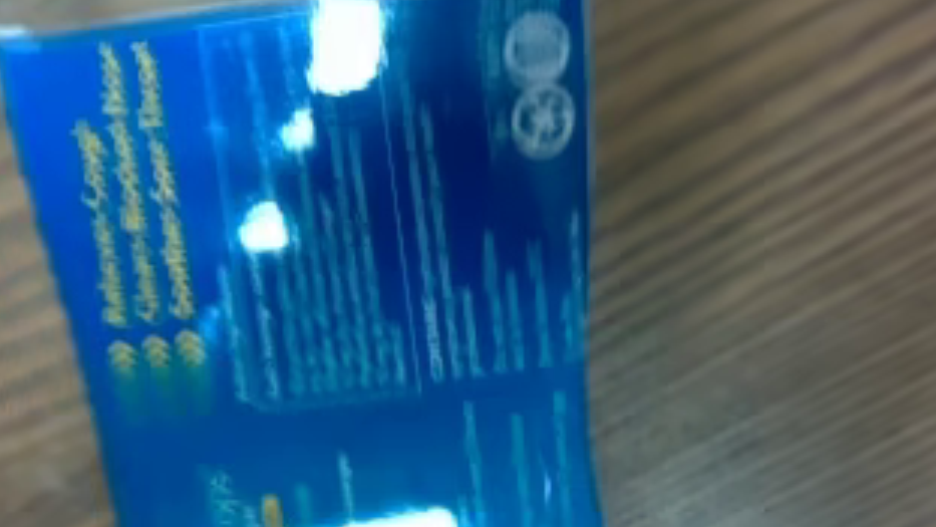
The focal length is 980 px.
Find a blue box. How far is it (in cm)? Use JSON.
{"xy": [308, 158], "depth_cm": 13.4}
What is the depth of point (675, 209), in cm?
16.6
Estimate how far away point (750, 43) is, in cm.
15.8
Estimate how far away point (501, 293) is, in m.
0.137
